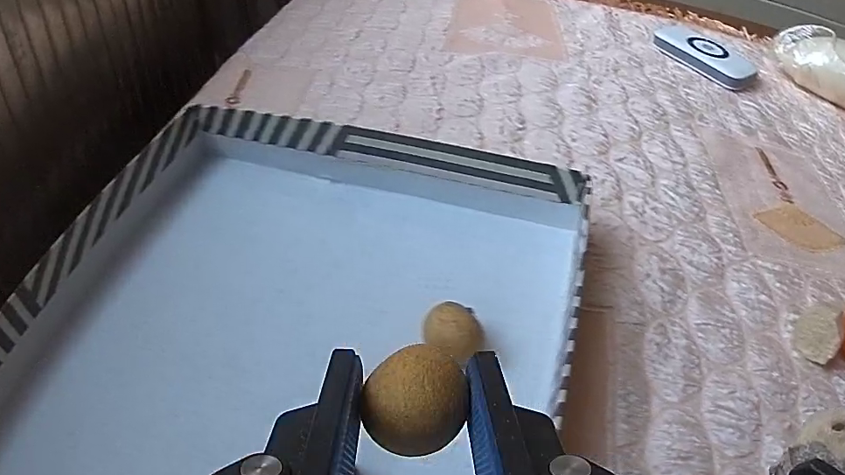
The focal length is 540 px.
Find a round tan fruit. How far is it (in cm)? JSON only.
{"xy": [415, 401], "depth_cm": 10.7}
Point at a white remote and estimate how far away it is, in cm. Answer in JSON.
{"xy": [725, 66], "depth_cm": 39.0}
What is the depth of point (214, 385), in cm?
20.4
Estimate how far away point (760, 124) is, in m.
0.358
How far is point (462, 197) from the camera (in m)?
0.273
